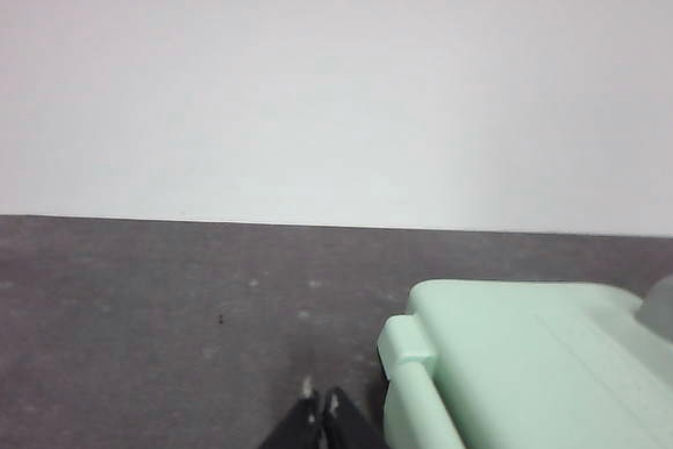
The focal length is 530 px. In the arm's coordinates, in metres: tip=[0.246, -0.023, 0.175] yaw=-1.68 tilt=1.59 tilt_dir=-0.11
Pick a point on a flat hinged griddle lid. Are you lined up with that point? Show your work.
Flat hinged griddle lid: at (548, 396)
Spot straight below the gripper: below the picture
Offset right in the picture ≈ 0.108 m
Offset up in the picture ≈ 0.110 m
Picture right, in the arm's axes = (cos(yaw), sin(yaw)) = (cos(-1.68), sin(-1.68)) = (-0.109, -0.994)
Picture up, in the arm's axes = (-sin(yaw), cos(yaw)) = (0.994, -0.109)
Move = offset right × picture right + offset up × picture up = 0.108 × (-0.109, -0.994) + 0.110 × (0.994, -0.109) = (0.098, -0.119) m
Target = tip + move = (0.246, -0.023) + (0.098, -0.119) = (0.344, -0.142) m
Length of the move = √(0.098² + (-0.119)²) = 0.154 m
Lined up (within 0.02 m)? 0.154 ≥ 0.02, so no
